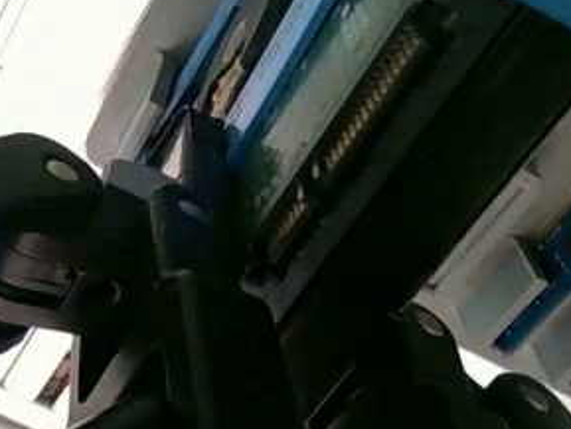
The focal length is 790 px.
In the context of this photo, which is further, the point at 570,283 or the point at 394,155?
the point at 570,283

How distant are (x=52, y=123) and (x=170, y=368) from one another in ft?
0.65

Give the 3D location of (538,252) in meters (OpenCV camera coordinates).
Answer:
(0.087, 0.013, 0.282)

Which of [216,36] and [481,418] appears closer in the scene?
[481,418]

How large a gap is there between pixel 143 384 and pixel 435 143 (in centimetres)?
4.8

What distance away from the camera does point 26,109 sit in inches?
10.34

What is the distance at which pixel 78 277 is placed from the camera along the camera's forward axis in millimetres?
108

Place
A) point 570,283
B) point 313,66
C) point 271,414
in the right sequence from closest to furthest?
point 271,414 → point 313,66 → point 570,283

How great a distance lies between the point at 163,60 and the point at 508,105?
0.532 feet

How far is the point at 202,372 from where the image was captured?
8.2 cm

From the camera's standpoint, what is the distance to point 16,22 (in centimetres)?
24.8

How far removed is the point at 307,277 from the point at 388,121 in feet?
0.08

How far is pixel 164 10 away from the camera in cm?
24.5

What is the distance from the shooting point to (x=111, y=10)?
24.7 centimetres

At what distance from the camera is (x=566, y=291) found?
0.899 ft

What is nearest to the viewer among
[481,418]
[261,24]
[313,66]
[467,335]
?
[481,418]

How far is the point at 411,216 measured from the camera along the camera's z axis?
110mm

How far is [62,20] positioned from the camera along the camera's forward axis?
24.8 centimetres

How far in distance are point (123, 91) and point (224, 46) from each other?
0.07m

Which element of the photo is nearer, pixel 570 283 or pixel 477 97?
pixel 477 97

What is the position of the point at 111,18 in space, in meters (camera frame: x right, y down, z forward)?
(-0.056, -0.063, 0.249)

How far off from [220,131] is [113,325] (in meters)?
0.06

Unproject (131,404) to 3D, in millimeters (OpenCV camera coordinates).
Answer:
(-17, 21, 83)
